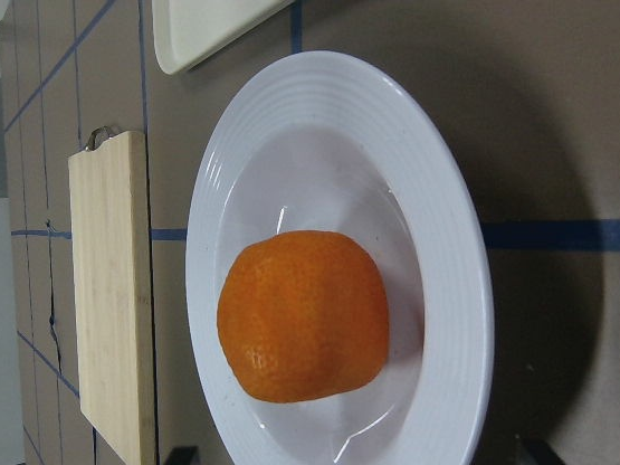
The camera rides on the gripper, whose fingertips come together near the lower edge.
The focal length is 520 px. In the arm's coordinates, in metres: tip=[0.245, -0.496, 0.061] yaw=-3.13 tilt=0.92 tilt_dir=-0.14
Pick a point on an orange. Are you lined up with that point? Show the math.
Orange: at (304, 321)
Spot straight below the gripper: (429, 432)
Error right in the image ≈ -0.032 m
Error up in the image ≈ 0.039 m
Image right, in the arm's axes = (cos(yaw), sin(yaw)) = (cos(-3.13), sin(-3.13)) = (-1.000, -0.012)
Image up, in the arm's axes = (-sin(yaw), cos(yaw)) = (0.012, -1.000)
Move = error right · image right + error up · image up = -0.032 · (-1.000, -0.012) + 0.039 · (0.012, -1.000) = (0.032, -0.039) m
Target = tip + move = (0.245, -0.496) + (0.032, -0.039) = (0.277, -0.535) m
Length of the move = √(0.032² + (-0.039)²) = 0.050 m
Lined up (within 0.02 m)? 0.050 ≥ 0.02, so no
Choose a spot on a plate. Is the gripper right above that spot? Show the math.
Plate: at (321, 144)
Spot straight below the gripper: (429, 432)
Error right in the image ≈ -0.063 m
Error up in the image ≈ 0.115 m
Image right, in the arm's axes = (cos(yaw), sin(yaw)) = (cos(-3.13), sin(-3.13)) = (-1.000, -0.012)
Image up, in the arm's axes = (-sin(yaw), cos(yaw)) = (0.012, -1.000)
Move = error right · image right + error up · image up = -0.063 · (-1.000, -0.012) + 0.115 · (0.012, -1.000) = (0.064, -0.114) m
Target = tip + move = (0.245, -0.496) + (0.064, -0.114) = (0.309, -0.610) m
Length of the move = √(0.064² + (-0.114)²) = 0.131 m
Lined up (within 0.02 m)? 0.131 ≥ 0.02, so no
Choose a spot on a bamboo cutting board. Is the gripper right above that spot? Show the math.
Bamboo cutting board: at (107, 176)
Spot straight below the gripper: (429, 432)
Error right in the image ≈ -0.417 m
Error up in the image ≈ 0.159 m
Image right, in the arm's axes = (cos(yaw), sin(yaw)) = (cos(-3.13), sin(-3.13)) = (-1.000, -0.012)
Image up, in the arm's axes = (-sin(yaw), cos(yaw)) = (0.012, -1.000)
Move = error right · image right + error up · image up = -0.417 · (-1.000, -0.012) + 0.159 · (0.012, -1.000) = (0.419, -0.154) m
Target = tip + move = (0.245, -0.496) + (0.419, -0.154) = (0.664, -0.650) m
Length of the move = √(0.419² + (-0.154)²) = 0.446 m
Lined up (within 0.02 m)? 0.446 ≥ 0.02, so no
